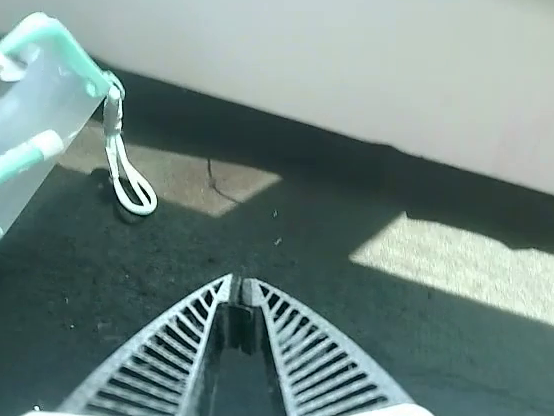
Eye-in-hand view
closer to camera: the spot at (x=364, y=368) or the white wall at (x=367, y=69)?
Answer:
the spot at (x=364, y=368)
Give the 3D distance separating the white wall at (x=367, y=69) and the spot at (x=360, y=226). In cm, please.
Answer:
18.9 centimeters
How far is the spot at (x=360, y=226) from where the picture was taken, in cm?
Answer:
44.8 centimeters
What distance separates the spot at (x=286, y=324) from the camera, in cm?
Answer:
10.8 centimeters
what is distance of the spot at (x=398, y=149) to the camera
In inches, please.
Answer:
20.6 inches
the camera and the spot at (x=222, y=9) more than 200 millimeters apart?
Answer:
yes
